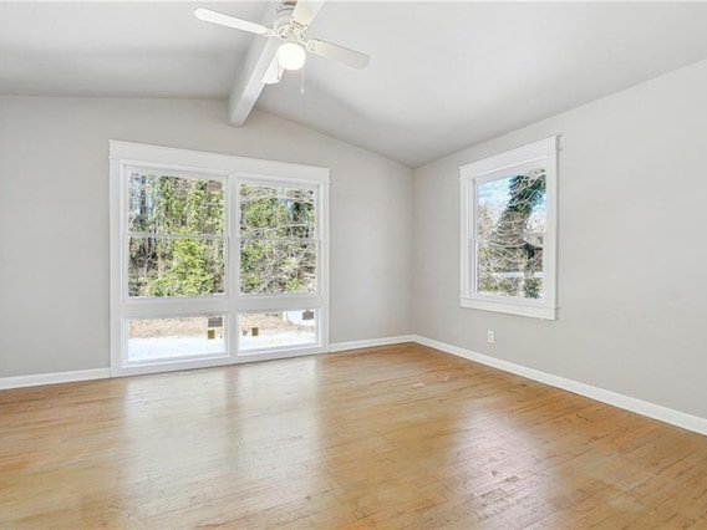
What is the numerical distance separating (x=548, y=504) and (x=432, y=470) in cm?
58

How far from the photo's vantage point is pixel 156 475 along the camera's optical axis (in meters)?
2.06

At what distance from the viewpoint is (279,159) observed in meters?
4.59

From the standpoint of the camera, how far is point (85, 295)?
3.63 m

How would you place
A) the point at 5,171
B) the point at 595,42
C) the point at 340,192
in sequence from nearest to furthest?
the point at 595,42 < the point at 5,171 < the point at 340,192

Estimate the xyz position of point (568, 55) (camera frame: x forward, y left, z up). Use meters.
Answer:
(2.81, -1.56, 1.53)

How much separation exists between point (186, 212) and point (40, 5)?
6.88ft

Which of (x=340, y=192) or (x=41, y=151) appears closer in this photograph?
(x=41, y=151)

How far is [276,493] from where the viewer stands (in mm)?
1939

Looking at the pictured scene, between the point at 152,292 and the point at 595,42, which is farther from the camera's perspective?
the point at 152,292

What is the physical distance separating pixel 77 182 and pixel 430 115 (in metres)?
3.62

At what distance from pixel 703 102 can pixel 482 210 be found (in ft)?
6.87

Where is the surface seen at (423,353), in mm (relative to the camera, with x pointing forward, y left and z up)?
(4834, -892, -1138)

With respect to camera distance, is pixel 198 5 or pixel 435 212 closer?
pixel 198 5

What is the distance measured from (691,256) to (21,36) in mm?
5045

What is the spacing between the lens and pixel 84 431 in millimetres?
2570

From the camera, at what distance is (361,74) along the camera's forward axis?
3.43 m

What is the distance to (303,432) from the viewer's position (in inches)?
103

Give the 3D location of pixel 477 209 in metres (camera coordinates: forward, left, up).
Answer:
(4.60, -1.49, 0.67)

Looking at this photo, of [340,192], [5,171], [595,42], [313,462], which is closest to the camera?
[313,462]

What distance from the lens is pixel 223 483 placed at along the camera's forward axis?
201cm

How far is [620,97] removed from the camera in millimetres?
3134

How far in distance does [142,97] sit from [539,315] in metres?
4.63
